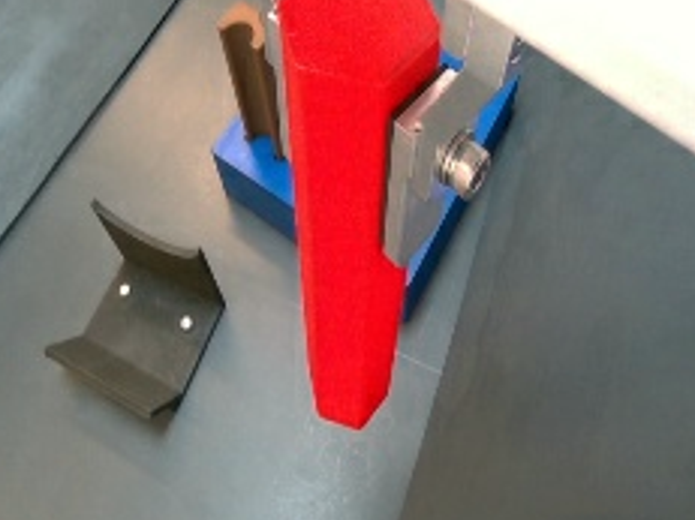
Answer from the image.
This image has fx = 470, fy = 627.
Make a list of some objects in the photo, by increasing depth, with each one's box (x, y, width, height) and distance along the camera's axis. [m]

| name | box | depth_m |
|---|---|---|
| brown plastic hook | [217, 3, 66, 156] | 0.397 |
| black plastic bracket | [45, 201, 181, 217] | 0.441 |
| blue block | [214, 78, 303, 244] | 0.454 |

